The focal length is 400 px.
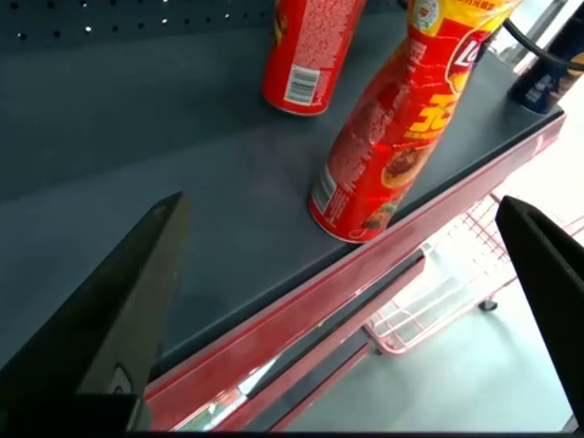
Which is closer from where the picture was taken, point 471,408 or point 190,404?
point 190,404

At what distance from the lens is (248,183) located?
1.022 feet

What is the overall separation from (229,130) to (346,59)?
21.7 centimetres

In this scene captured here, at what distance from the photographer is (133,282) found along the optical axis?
8.9 cm

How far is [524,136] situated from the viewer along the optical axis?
483mm

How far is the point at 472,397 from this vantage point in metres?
1.237

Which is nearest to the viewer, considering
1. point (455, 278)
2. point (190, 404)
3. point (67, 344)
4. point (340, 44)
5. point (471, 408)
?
point (67, 344)

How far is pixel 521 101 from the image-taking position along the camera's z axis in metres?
0.544

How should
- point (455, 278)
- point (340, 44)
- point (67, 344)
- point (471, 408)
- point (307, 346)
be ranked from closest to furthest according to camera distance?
point (67, 344)
point (340, 44)
point (307, 346)
point (471, 408)
point (455, 278)

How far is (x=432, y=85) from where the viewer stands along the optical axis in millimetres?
210

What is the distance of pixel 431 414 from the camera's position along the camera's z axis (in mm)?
1168

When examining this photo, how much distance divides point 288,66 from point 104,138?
157mm

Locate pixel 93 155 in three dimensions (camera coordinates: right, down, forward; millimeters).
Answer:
(-140, -45, 290)

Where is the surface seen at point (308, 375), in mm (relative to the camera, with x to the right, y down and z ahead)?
(48, 435, 1094)

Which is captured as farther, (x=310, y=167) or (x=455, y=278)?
(x=455, y=278)

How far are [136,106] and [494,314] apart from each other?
1527 mm

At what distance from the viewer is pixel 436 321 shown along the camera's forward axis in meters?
1.343

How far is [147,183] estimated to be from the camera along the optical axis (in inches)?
11.26

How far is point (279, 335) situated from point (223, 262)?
0.062 m

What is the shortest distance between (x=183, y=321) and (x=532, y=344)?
1.608m

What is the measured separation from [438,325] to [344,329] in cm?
72.7

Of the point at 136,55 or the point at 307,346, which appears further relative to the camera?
the point at 307,346

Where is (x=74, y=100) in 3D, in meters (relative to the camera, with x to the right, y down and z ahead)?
(-0.168, -0.092, 0.320)
